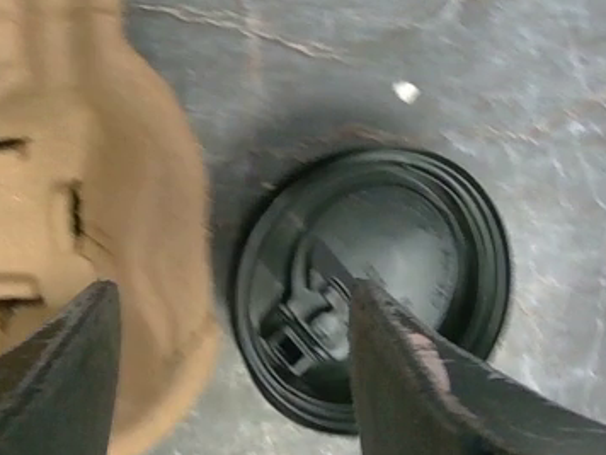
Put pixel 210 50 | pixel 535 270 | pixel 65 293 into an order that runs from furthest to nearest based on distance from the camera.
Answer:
pixel 535 270
pixel 210 50
pixel 65 293

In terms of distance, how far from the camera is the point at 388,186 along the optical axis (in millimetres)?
236

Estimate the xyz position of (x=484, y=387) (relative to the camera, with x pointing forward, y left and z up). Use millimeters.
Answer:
(94, -22, -20)

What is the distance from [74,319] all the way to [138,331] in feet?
0.17

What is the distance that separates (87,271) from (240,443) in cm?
10.5

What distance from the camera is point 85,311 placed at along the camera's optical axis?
122 mm

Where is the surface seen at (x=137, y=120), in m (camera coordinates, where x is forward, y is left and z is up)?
(0.154, 0.035, 0.023)

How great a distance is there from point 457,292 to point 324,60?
0.09 metres

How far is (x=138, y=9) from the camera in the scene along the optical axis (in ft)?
0.73

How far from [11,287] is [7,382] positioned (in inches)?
4.22

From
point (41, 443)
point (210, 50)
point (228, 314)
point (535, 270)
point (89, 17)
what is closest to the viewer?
point (41, 443)

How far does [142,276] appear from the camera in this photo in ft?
0.54

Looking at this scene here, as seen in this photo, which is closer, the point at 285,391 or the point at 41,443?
the point at 41,443

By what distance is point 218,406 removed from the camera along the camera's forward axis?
0.26m

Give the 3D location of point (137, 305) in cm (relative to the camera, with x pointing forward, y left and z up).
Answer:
(16.8, 3.9, -1.8)

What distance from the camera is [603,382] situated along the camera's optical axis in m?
0.30

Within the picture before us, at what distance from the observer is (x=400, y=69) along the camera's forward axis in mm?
248

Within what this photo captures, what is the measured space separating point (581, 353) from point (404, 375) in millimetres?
219

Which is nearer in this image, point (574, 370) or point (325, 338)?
point (325, 338)

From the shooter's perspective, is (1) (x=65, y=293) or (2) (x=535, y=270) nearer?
(1) (x=65, y=293)

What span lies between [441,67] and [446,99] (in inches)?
0.44

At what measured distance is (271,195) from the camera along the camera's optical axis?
9.59 inches

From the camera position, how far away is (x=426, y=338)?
113 mm
